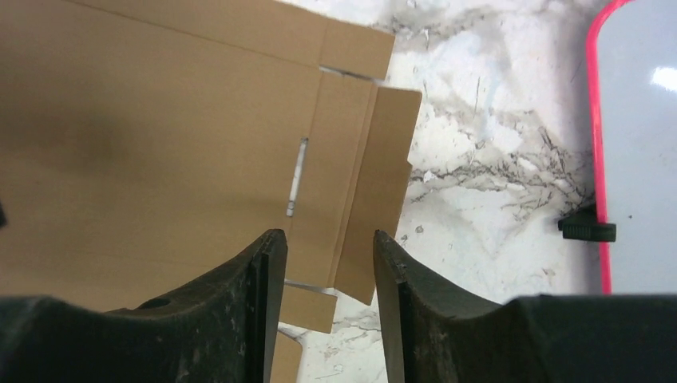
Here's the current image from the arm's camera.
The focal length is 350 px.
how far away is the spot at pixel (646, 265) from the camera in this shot 24.1 cm.
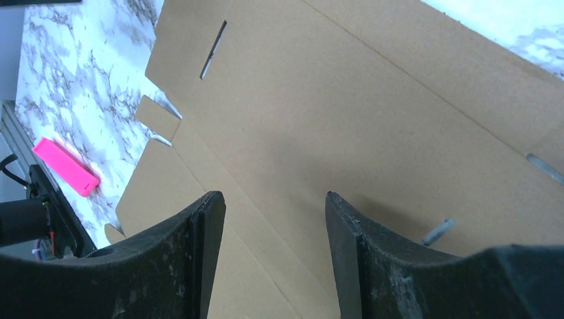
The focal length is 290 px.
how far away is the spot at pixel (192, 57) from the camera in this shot 24.2 cm.
